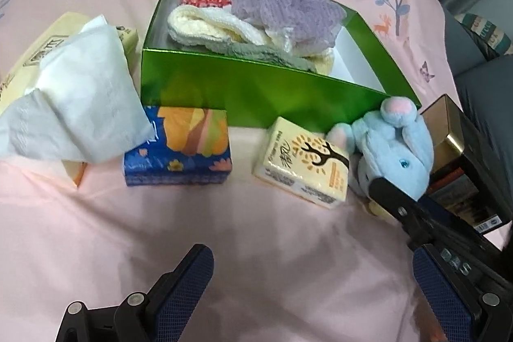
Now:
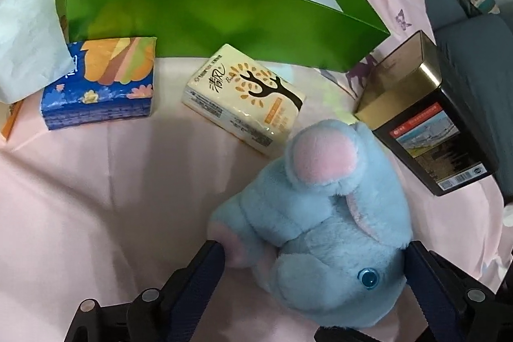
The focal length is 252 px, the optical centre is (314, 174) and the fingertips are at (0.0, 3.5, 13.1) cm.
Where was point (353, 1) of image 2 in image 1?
[385, 66]
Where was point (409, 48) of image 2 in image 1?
[436, 112]
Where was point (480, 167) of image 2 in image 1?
[496, 218]
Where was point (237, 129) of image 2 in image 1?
[306, 193]
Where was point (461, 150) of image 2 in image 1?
[479, 206]
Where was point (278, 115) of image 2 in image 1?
[337, 178]
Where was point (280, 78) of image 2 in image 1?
[329, 143]
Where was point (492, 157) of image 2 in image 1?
[506, 208]
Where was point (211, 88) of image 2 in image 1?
[284, 165]
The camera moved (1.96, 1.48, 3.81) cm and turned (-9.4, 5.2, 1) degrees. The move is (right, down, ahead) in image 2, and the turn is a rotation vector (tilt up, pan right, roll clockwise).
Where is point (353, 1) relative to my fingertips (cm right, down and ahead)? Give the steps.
Same point in image 1: (385, 66)
Lens distortion: too large to triangulate
Depth: about 23.7 cm
Right of the camera: about 4.5 cm
Down from the camera: about -19.8 cm
Offset = (right, down, depth) - fingertips = (4.5, -19.8, 23.7) - (0.0, 3.5, 13.1) = (4.5, -23.3, 10.6) cm
If I closed now, would that point be between the fingertips? no
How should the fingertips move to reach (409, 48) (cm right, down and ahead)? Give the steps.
Same point in image 1: (436, 112)
Lens distortion: too large to triangulate
Depth: about 23.5 cm
Right of the camera: about 10.4 cm
Down from the camera: about -13.7 cm
Offset = (right, down, depth) - fingertips = (10.4, -13.7, 23.5) - (0.0, 3.5, 13.1) = (10.4, -17.2, 10.4) cm
If I closed now, would that point be between the fingertips? no
